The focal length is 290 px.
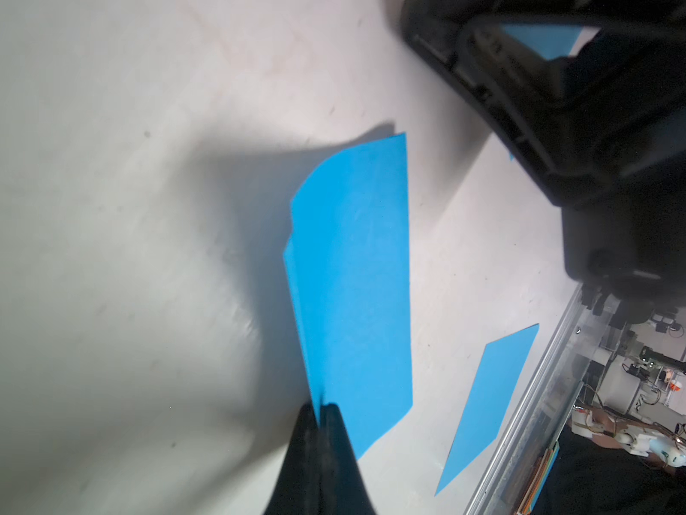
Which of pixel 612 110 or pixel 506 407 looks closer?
pixel 612 110

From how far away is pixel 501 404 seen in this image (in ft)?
0.90

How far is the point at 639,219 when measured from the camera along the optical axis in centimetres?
8.9

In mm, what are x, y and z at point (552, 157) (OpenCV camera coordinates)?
(56, -25, 82)

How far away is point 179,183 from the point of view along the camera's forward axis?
4.8cm

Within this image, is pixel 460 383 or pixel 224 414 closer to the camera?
pixel 224 414

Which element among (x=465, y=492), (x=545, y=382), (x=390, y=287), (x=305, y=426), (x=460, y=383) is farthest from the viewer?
(x=545, y=382)

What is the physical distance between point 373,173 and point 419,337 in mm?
77

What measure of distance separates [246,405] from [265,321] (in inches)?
0.92

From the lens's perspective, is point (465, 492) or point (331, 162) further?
point (465, 492)

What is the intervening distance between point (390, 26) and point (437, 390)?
0.15 meters

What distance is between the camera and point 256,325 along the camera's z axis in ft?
0.23

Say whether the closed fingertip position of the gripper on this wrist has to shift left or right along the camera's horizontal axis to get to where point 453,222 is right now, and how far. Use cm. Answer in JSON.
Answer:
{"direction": "right", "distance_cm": 5.0}

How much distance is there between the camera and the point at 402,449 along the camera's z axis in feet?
0.51

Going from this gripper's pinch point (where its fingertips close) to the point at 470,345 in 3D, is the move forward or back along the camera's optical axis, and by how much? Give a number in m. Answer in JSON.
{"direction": "forward", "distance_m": 0.077}

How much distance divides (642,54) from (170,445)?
13.4 cm

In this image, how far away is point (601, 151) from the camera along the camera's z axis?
77 mm

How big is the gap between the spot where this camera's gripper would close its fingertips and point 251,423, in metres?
0.03

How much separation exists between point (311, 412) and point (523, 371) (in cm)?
27.9

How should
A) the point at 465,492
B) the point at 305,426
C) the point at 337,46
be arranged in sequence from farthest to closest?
the point at 465,492
the point at 305,426
the point at 337,46

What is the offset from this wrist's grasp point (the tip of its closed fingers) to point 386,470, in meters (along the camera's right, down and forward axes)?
(0.028, 0.051, 0.054)

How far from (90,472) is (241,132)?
7.0cm

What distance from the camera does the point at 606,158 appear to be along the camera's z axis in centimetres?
7.7

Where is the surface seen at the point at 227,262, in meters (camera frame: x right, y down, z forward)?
(-0.025, 0.001, 0.060)

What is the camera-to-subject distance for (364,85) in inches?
2.68

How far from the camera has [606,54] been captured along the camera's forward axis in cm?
7.0

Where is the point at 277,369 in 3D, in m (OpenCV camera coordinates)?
(-0.019, 0.029, 0.080)
